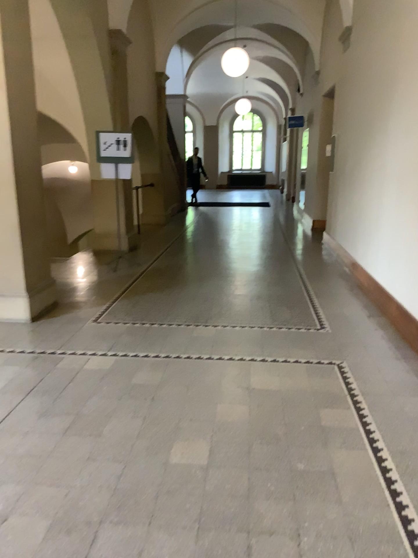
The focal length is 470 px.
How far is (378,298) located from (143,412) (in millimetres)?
2691

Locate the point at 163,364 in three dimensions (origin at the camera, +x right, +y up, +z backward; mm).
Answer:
(-333, -676, -3453)

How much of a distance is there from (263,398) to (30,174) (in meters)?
2.96

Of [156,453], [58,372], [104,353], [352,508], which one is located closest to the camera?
[352,508]

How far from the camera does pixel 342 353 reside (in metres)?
3.66

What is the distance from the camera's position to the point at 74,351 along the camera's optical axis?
368 centimetres

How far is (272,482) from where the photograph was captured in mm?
2156

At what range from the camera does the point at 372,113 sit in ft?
15.8

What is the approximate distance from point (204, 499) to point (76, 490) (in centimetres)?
58

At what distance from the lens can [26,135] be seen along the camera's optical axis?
4.13 metres

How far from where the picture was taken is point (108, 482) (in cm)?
215

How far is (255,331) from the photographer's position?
4.12 meters

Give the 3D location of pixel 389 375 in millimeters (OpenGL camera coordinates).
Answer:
(1258, -706, -3221)

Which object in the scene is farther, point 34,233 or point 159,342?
point 34,233

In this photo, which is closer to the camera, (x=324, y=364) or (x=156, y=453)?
(x=156, y=453)

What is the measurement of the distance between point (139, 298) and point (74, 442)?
2.61 meters

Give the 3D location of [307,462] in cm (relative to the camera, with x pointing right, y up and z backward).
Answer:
(49, -93, -230)

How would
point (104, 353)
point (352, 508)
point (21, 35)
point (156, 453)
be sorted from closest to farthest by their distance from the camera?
point (352, 508) < point (156, 453) < point (104, 353) < point (21, 35)

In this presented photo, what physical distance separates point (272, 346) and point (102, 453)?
1.81 m

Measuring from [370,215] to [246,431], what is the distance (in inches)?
120

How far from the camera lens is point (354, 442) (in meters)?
2.46

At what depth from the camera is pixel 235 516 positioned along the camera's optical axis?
1940 millimetres
